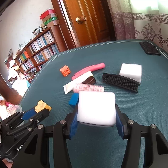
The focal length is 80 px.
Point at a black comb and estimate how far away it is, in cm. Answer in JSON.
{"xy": [121, 80], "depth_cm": 18.6}
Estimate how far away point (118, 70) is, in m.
0.241
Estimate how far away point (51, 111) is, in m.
0.196
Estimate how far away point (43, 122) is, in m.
0.175
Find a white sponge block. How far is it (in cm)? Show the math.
Pixel: (96, 108)
Edge pixels: (77, 107), (115, 109)
Apparent span = √((115 - 77)² + (109 - 107)²) = 38 px
Actual span ≈ 5.1 cm
Distance from the camera = focal length × actual span / apparent span = 80 × 5.1 / 38 = 10.7 cm
